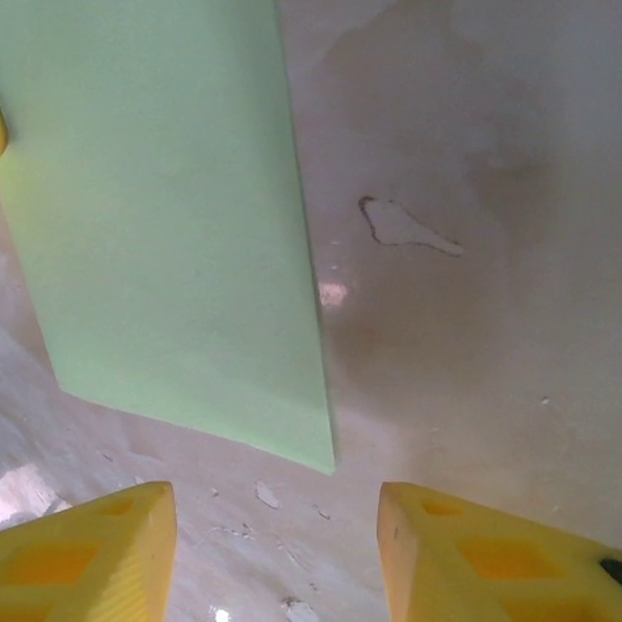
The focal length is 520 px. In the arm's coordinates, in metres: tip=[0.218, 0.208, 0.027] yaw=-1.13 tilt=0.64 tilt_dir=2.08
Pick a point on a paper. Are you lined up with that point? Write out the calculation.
Paper: pixel (147, 169)
Where the gripper would land if it went straight down: (330, 450)
Error right in the picture ≈ -0.044 m
Error up in the picture ≈ 0.052 m
Picture right, in the arm's axes = (cos(yaw), sin(yaw)) = (cos(-1.13), sin(-1.13)) = (0.427, -0.904)
Picture up, in the arm's axes = (-sin(yaw), cos(yaw)) = (0.904, 0.427)
Move = error right × picture right + error up × picture up = -0.044 × (0.427, -0.904) + 0.052 × (0.904, 0.427) = (0.028, 0.062) m
Goal = tip + move = (0.218, 0.208) + (0.028, 0.062) = (0.246, 0.270) m
Distance to move = √(0.028² + 0.062²) = 0.068 m
Lined up (within 0.02 m)? 0.068 ≥ 0.02, so no
